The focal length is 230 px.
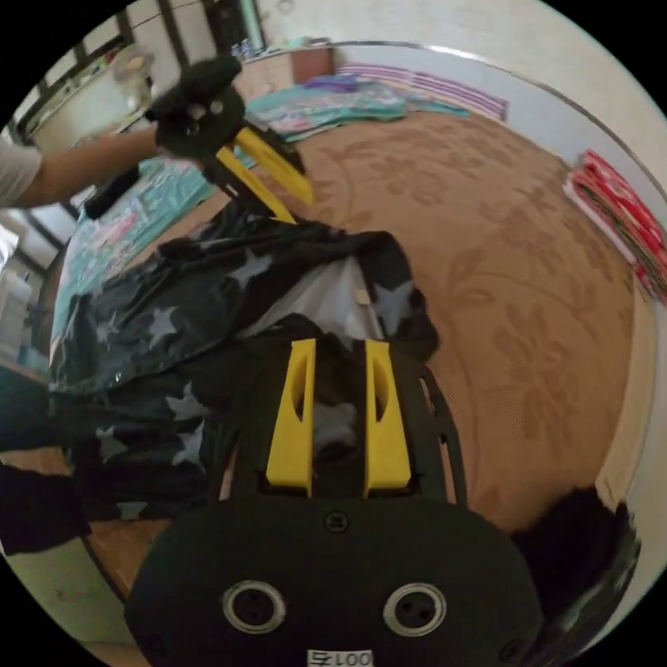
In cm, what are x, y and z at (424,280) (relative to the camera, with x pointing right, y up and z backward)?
(15.6, 9.3, -36.7)

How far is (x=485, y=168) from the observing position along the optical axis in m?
0.532

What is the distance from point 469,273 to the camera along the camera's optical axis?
0.368 metres

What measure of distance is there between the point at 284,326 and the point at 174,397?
225 mm

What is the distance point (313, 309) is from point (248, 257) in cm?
17.5

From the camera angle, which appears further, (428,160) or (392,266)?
(428,160)

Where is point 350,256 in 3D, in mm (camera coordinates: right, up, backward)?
(29, 136, -387)

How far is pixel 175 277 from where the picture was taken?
40.5 centimetres

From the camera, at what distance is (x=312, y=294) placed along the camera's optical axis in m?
0.369

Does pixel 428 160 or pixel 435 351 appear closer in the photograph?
pixel 435 351

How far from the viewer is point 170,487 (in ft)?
0.835

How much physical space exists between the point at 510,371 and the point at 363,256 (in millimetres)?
314

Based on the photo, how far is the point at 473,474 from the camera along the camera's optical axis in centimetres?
24.2

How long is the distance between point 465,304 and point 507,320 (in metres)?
0.086

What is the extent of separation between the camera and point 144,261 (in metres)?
0.464

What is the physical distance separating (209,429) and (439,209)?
61.9cm

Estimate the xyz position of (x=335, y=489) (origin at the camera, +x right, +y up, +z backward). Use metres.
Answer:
(0.003, -0.200, -0.249)

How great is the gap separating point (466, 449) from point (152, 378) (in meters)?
0.529

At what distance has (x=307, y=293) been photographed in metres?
0.370

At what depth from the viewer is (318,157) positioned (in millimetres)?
573
